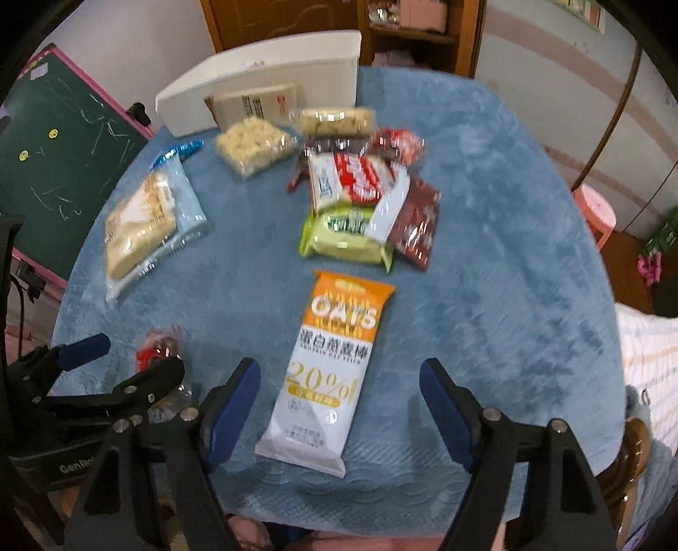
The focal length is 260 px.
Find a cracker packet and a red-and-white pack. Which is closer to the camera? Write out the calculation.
Cracker packet: at (307, 433), depth ≈ 12.3 cm
Red-and-white pack: at (344, 179), depth ≈ 19.0 cm
Compare the depths: 12.3 < 19.0
Closer: cracker packet
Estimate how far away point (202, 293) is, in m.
0.19
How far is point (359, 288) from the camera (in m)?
0.16
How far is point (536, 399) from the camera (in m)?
0.13
